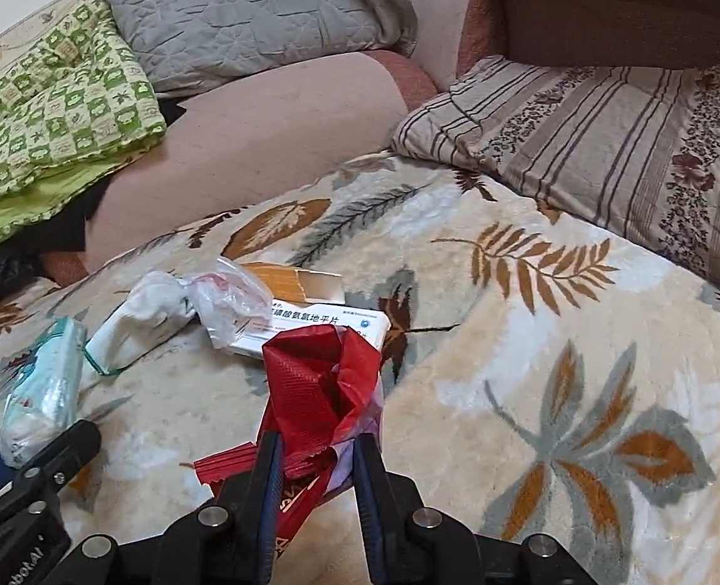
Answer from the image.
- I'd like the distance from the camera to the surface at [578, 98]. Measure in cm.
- 43.5 centimetres
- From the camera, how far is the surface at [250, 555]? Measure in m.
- 0.061 metres
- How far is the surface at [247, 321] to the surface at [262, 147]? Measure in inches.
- 16.0 inches
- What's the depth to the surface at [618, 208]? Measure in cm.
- 32.4 centimetres
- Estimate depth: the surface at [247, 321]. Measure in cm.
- 25.2 centimetres
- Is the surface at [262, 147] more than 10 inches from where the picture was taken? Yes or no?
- yes
